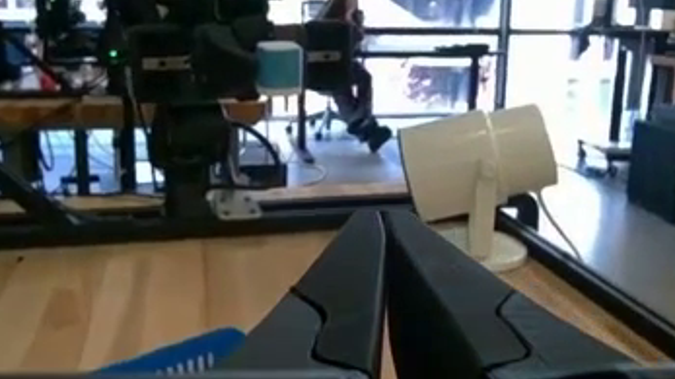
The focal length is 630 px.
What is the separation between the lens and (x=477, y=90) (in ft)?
14.384

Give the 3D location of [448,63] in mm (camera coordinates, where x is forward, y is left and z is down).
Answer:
(4358, -773, -883)

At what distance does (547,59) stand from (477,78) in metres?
0.580

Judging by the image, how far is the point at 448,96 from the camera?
4.386 meters

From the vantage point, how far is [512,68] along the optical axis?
449.2cm

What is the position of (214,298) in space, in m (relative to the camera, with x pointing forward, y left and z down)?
(0.596, 0.113, 0.099)

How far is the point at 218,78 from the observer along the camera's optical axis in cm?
49.4

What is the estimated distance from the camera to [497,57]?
443.7 cm

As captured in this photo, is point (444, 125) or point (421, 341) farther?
point (444, 125)

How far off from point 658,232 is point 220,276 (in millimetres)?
3112

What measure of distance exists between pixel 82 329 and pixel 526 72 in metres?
4.367

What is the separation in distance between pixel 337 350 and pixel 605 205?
3.898 metres

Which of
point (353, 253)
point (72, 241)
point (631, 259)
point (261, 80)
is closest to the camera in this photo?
point (353, 253)

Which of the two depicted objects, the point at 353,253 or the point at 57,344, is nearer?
the point at 353,253

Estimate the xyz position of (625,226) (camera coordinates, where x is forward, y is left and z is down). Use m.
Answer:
(3.304, -1.494, 0.187)

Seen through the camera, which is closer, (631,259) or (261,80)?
(261,80)

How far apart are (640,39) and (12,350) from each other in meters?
4.092

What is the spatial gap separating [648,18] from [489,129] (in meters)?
3.733

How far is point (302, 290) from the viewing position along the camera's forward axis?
3.02 inches

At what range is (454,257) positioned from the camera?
0.087m

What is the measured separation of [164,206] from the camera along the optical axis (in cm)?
74.3

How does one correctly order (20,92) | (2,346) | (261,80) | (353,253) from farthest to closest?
(20,92) → (2,346) → (261,80) → (353,253)

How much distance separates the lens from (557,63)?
4509 mm
